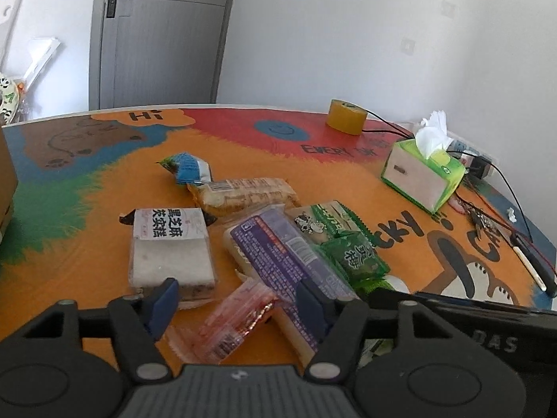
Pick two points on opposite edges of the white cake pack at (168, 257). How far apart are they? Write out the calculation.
True size ≈ 4.9 cm
Endpoints: (131, 258), (210, 257)
Size in pixels = √((210 − 131)² + (258 − 257)²) = 79 px
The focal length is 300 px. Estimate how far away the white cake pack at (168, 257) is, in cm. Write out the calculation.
Distance = focal length × true size ÷ size in pixels = 300 × 4.9 ÷ 79 = 18.6 cm
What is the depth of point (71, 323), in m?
0.076
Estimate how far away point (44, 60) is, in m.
1.204
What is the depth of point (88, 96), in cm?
154.8
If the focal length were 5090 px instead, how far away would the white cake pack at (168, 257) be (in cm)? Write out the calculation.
Distance = focal length × true size ÷ size in pixels = 5090 × 4.9 ÷ 79 = 315.7 cm
